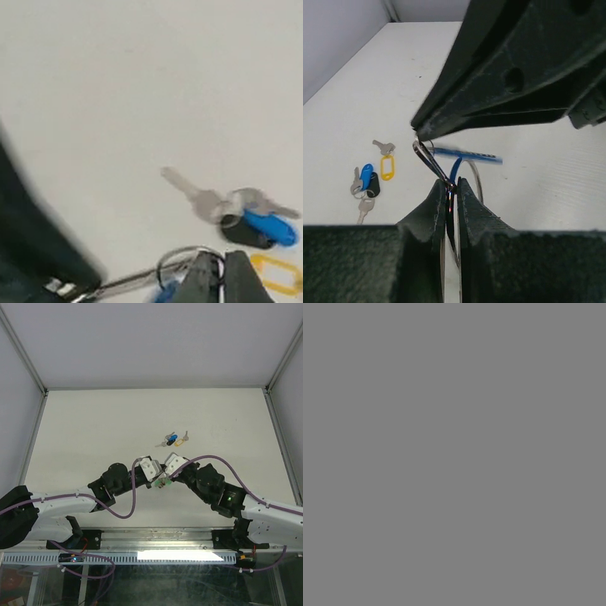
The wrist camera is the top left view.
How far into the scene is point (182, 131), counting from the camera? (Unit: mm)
435 mm
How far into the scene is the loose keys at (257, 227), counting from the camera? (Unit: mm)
413 mm
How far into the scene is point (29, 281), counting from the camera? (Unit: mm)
128 mm
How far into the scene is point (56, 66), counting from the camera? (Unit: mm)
415 mm
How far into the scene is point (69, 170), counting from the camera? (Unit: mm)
379 mm
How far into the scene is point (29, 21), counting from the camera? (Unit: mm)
424 mm
